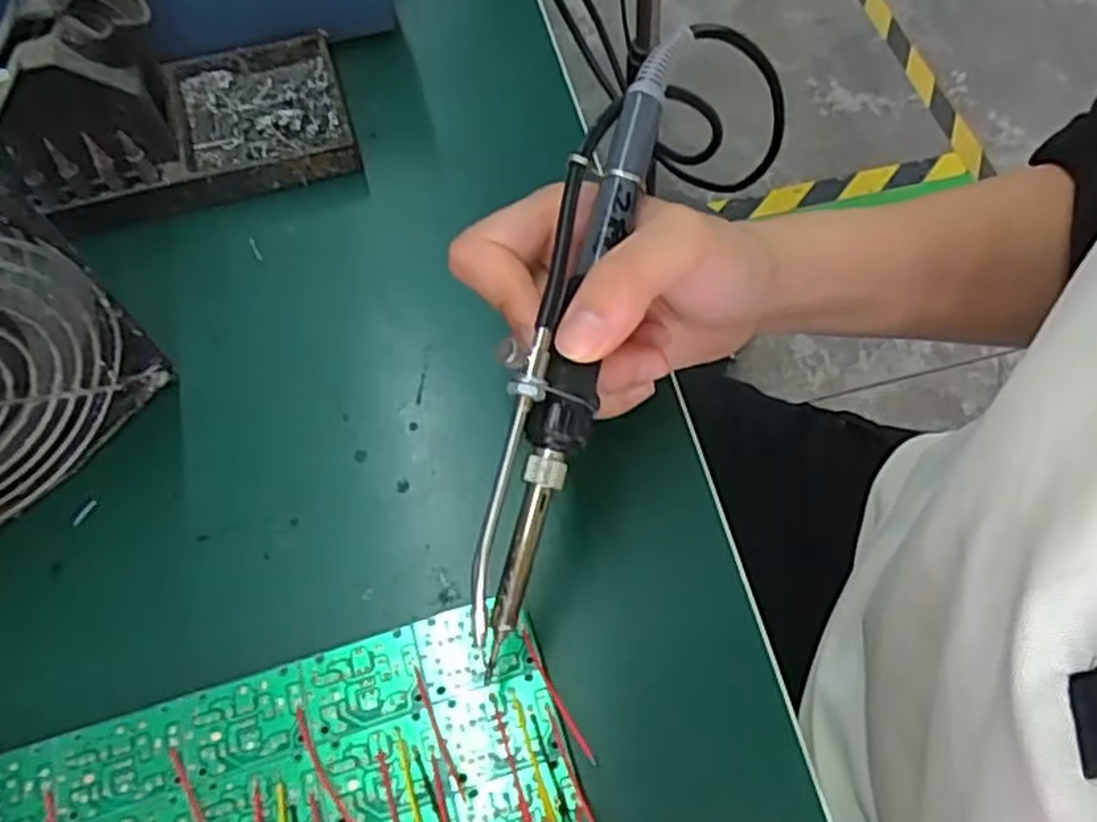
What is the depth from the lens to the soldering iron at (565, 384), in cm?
24.5
